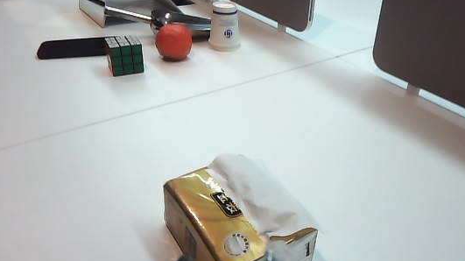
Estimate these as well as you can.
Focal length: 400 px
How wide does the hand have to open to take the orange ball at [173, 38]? roughly 7.1 cm
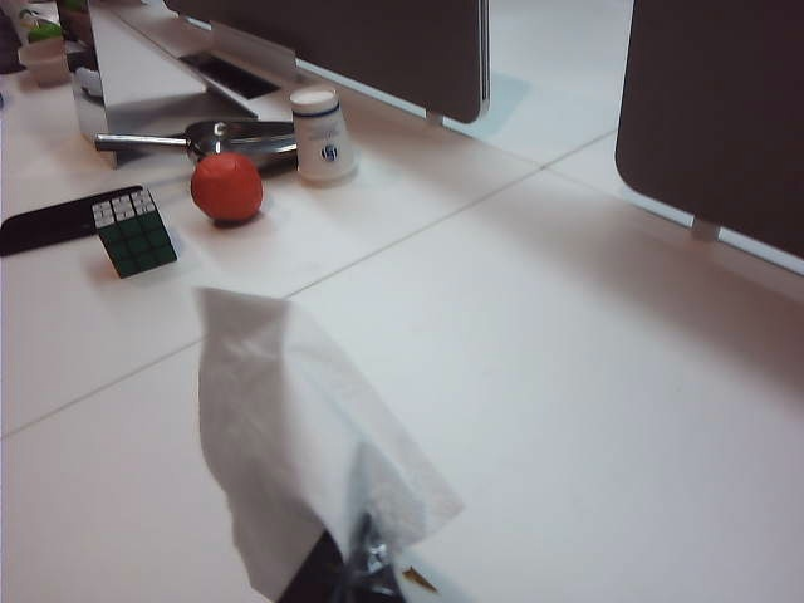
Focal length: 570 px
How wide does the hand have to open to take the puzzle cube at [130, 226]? roughly 5.7 cm
